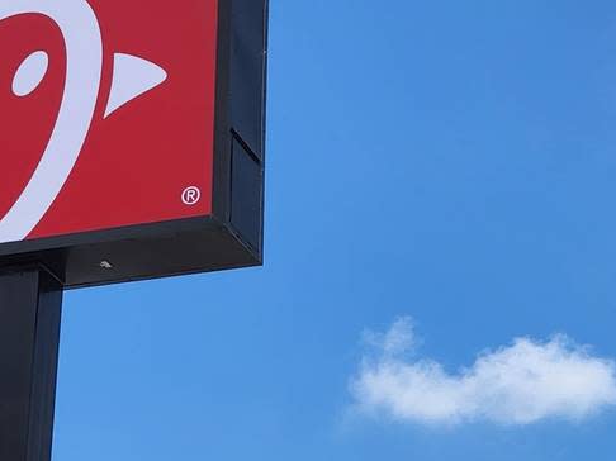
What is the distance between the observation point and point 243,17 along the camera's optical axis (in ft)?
47.8

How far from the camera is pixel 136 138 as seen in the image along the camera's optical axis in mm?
14090

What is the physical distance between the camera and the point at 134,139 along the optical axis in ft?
46.2

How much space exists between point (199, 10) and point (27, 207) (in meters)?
2.10

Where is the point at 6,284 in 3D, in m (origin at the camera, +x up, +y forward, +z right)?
(-0.43, 14.18, -2.39)

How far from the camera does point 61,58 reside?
1467 cm

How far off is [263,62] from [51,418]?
11.1ft

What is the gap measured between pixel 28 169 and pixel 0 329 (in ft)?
4.36

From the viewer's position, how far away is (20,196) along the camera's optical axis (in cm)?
1423

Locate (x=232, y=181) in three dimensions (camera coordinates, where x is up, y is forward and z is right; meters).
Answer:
(0.37, 13.79, -0.58)

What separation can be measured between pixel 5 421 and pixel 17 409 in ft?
0.40

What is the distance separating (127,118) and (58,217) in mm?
960

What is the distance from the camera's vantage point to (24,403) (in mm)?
13561

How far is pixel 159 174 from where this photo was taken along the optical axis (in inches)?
547

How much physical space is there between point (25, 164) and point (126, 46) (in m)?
1.26

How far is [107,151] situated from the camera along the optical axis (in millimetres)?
14135

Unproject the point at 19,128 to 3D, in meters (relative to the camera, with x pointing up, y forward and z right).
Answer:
(0.83, 14.53, -2.34)

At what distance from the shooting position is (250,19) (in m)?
14.7
